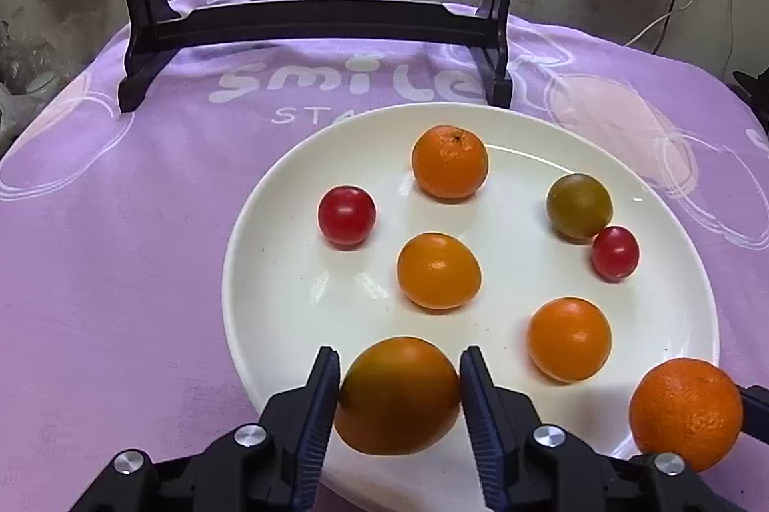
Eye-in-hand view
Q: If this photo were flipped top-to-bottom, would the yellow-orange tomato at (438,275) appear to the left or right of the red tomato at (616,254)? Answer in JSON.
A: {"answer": "left"}
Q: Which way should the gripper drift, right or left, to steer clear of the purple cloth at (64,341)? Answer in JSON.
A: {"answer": "right"}
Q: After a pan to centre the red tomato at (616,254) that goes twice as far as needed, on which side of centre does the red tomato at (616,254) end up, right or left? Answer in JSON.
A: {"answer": "left"}
